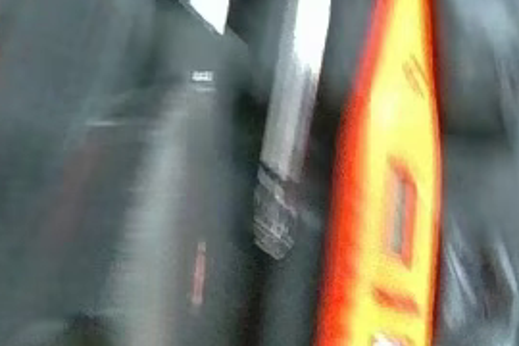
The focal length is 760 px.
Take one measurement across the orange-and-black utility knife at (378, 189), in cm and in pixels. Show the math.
Actual size ≈ 2.0 cm
Endpoints: (335, 185), (439, 195)
Apparent size = √((439 - 335)² + (195 - 185)²) = 104 px
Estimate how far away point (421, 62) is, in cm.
15.3
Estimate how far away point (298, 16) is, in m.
0.158
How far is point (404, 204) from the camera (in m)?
0.140
